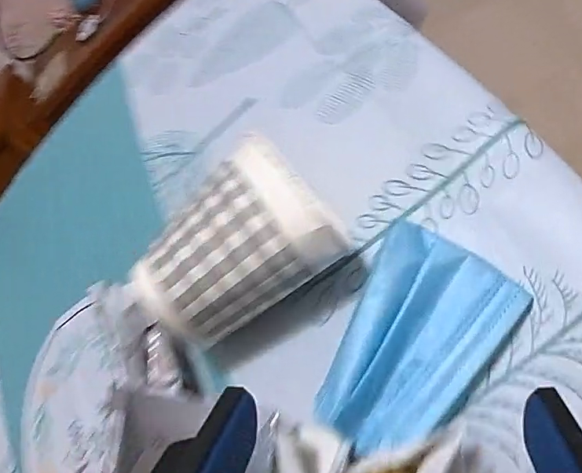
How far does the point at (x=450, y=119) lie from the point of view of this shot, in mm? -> 218 mm
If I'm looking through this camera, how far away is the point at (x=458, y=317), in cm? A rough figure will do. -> 17 cm
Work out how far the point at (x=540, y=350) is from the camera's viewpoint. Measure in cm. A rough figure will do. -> 16 cm
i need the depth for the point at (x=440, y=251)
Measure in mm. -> 178 mm
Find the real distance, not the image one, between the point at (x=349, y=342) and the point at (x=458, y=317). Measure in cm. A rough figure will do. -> 4 cm
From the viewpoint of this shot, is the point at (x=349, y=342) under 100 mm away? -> no
